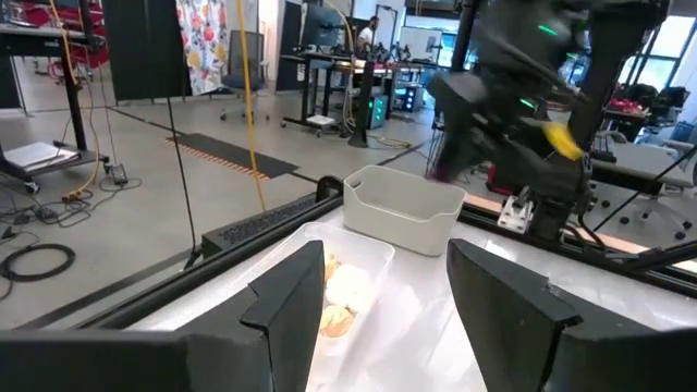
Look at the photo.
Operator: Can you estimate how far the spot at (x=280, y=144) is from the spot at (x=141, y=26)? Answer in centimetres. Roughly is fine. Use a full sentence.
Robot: The real-world distance between the spot at (x=141, y=26) and the spot at (x=280, y=144) is approximately 240 cm.
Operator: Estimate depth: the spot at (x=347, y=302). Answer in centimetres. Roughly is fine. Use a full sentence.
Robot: As far as I can tell, the spot at (x=347, y=302) is 40 cm from the camera.
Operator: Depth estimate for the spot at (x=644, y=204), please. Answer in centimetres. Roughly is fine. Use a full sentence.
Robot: The spot at (x=644, y=204) is at a depth of 328 cm.
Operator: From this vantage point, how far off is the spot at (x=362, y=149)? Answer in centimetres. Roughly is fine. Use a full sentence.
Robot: From the viewpoint of this photo, the spot at (x=362, y=149) is 398 cm away.
